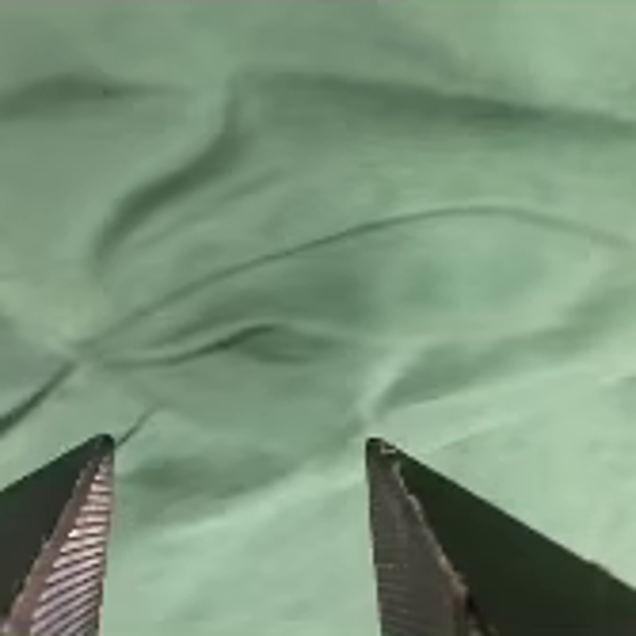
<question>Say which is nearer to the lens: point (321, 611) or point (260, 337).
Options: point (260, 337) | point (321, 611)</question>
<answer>point (260, 337)</answer>
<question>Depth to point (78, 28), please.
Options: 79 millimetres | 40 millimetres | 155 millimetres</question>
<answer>155 millimetres</answer>
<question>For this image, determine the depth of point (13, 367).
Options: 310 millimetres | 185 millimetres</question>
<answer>185 millimetres</answer>
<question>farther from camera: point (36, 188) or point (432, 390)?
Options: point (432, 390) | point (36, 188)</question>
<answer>point (432, 390)</answer>
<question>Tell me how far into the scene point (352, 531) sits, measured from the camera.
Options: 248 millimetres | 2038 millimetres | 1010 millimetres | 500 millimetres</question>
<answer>248 millimetres</answer>
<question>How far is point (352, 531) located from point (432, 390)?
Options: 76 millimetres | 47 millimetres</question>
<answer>47 millimetres</answer>
